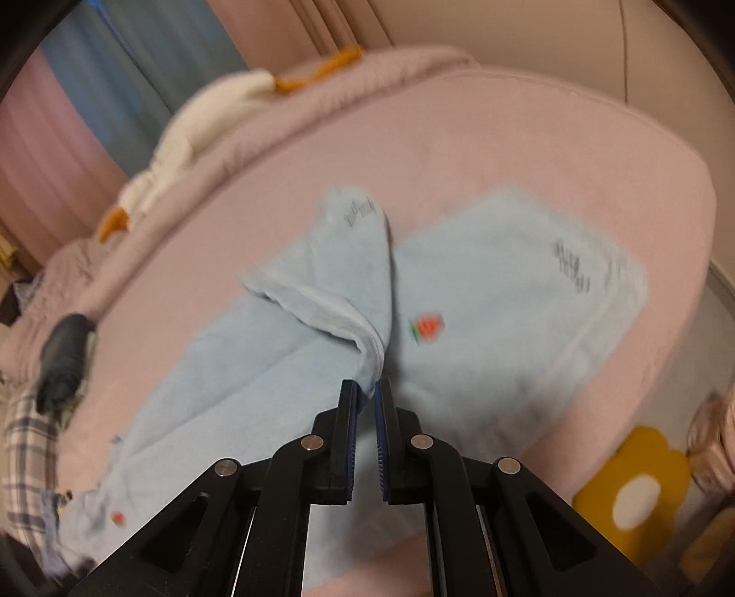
Looking at this photo, what's the depth of pixel column 230, row 493? 0.057 meters
how far away is pixel column 361, row 115 from the camera in this shot 0.457 meters
Report the depth value at pixel column 521, row 121. 0.272 meters
Give me the depth of pixel column 401, row 179. 0.280 meters
